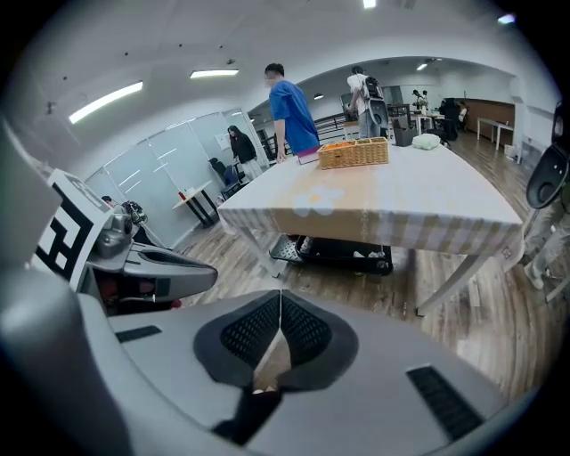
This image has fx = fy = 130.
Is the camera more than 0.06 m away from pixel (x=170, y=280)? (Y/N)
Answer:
Y
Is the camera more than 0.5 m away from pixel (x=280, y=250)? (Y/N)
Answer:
Y
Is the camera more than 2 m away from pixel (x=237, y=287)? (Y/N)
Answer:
N
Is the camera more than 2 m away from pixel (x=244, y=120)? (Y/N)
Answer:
Y
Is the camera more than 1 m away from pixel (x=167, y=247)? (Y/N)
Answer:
Y
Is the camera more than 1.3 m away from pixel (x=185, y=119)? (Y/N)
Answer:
Y
